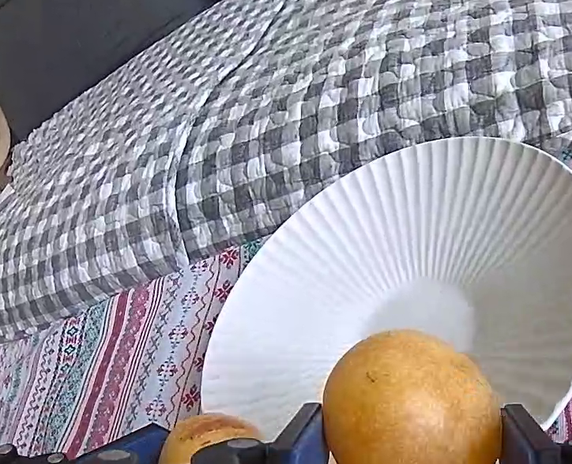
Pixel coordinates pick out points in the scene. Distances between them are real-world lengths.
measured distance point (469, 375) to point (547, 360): 0.09 m
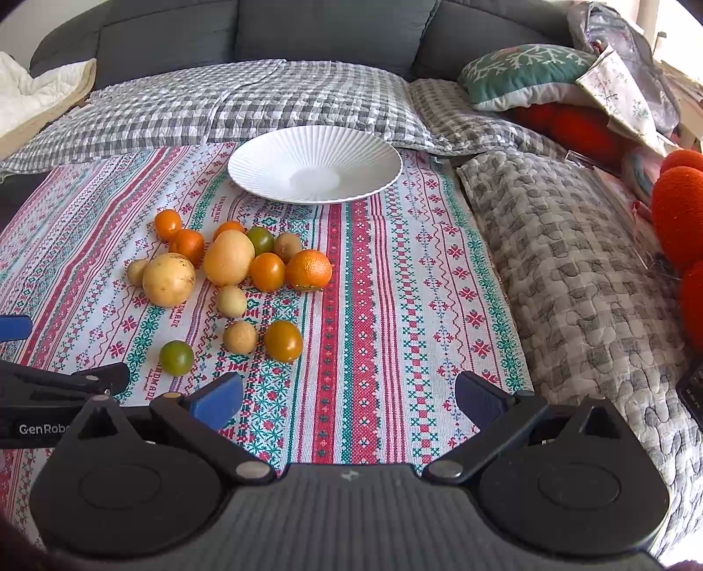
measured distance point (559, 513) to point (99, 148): 0.73 m
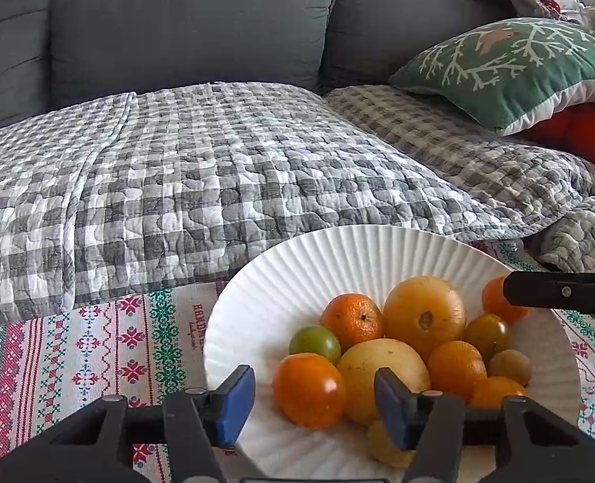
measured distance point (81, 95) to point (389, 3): 0.65 m
